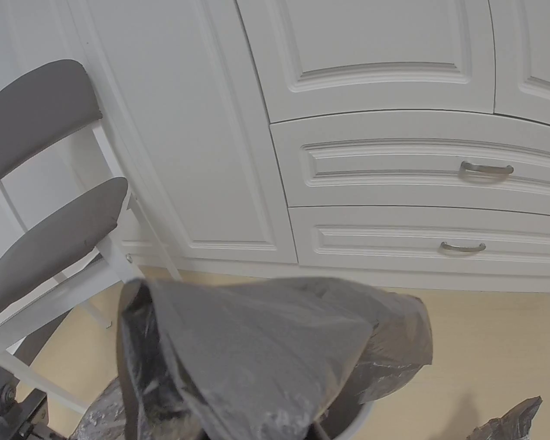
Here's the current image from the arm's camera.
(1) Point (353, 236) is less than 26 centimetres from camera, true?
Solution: no
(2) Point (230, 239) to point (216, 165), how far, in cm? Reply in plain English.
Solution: The distance of point (230, 239) from point (216, 165) is about 21.8 centimetres.
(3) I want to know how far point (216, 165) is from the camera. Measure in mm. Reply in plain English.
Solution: The z-distance from the camera to point (216, 165) is 491 millimetres.
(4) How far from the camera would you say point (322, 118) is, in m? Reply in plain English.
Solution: From the lens, point (322, 118) is about 0.377 metres away.
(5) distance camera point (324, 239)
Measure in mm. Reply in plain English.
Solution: Point (324, 239) is at a depth of 527 millimetres.
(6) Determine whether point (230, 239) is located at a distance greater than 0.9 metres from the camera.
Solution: no
